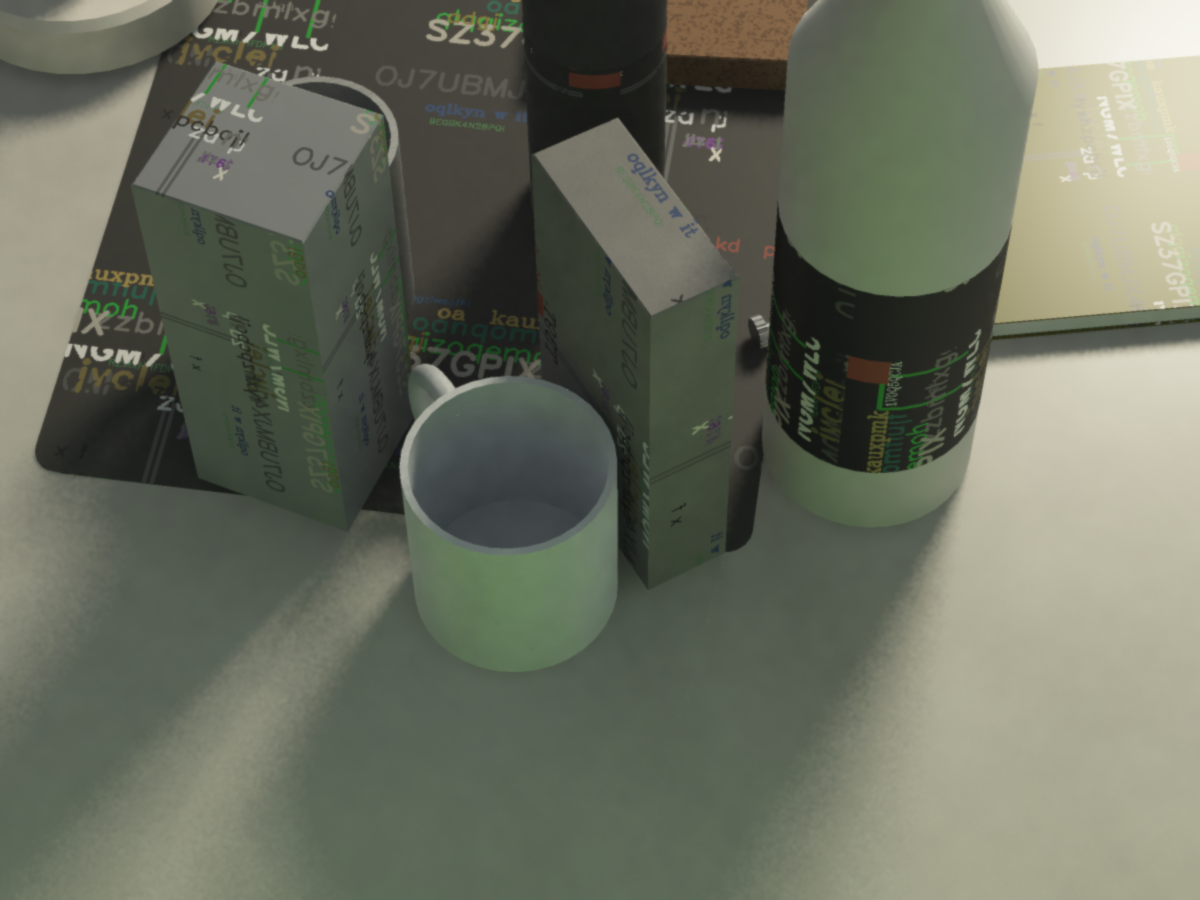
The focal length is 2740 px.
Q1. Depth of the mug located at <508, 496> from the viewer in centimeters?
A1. 113.3

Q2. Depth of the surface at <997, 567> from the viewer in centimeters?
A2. 112.0

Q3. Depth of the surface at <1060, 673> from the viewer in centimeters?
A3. 109.2

